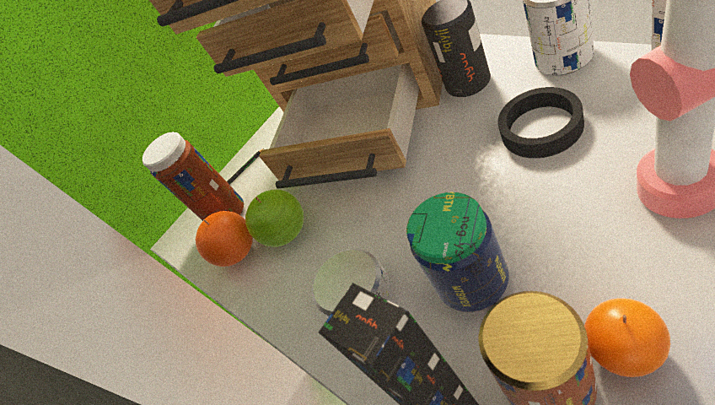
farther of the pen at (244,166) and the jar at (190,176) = the pen
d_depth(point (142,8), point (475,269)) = 33 cm
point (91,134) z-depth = 76 cm
